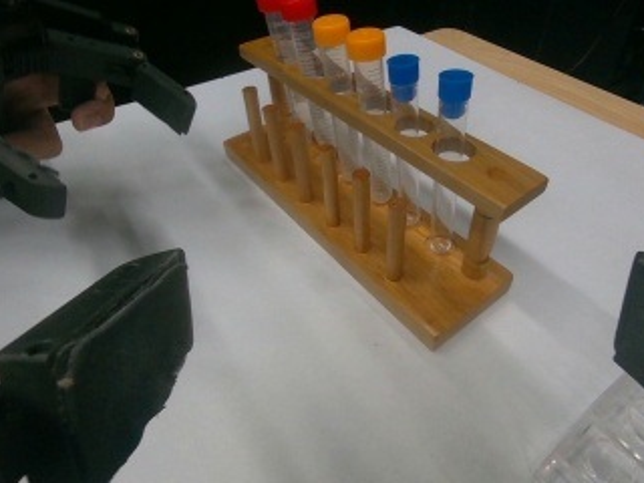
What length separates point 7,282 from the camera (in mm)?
295

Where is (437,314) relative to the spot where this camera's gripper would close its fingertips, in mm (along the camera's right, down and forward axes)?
(45, 34, 122)

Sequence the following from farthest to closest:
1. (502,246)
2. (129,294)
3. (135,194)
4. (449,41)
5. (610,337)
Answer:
(449,41), (135,194), (502,246), (610,337), (129,294)

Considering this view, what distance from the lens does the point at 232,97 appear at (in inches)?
17.86

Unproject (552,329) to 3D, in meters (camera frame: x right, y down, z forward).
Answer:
(0.131, 0.050, 0.239)

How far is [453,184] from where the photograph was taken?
20.7 centimetres

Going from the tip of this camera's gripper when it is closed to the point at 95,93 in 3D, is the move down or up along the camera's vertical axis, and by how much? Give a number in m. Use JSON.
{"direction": "up", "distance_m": 0.092}

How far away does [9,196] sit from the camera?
0.198 metres

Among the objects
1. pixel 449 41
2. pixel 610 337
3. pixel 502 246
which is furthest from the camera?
pixel 449 41

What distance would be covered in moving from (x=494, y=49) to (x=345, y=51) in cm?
39.4

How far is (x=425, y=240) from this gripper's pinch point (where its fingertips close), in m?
0.170

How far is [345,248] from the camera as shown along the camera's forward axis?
0.273 meters

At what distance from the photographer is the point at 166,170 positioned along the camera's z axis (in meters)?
0.372

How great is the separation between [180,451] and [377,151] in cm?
19.3

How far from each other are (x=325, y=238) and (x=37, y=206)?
0.496 ft

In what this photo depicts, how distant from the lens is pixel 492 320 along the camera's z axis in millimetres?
245

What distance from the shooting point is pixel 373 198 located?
30.0 cm

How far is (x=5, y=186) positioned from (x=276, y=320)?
0.468 feet

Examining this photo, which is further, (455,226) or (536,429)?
(455,226)

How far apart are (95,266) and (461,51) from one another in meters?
0.489

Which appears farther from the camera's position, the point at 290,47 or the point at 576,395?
the point at 290,47

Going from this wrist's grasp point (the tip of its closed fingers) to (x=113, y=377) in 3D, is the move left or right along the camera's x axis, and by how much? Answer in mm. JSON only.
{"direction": "left", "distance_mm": 47}

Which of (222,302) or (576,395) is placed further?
(222,302)

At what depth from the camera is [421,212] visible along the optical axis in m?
0.288

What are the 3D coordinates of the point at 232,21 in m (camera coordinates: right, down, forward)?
(-0.194, -0.483, 0.973)

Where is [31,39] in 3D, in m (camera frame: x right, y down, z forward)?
(-0.151, -0.106, 0.240)

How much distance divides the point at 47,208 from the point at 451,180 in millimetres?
181
